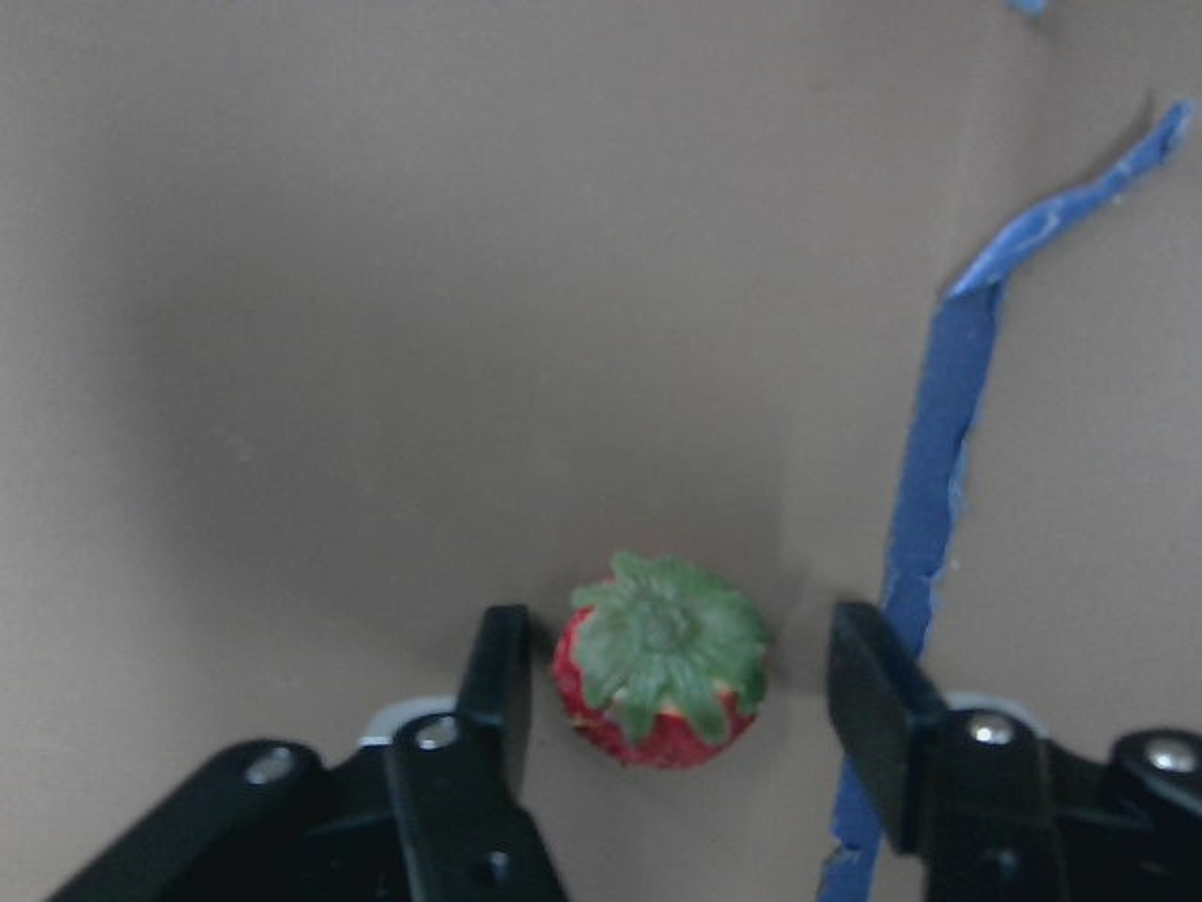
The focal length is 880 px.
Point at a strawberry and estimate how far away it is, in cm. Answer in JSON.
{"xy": [658, 668], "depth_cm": 13.0}
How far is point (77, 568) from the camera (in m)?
0.16
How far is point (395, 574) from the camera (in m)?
0.15
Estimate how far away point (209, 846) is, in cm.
8.9
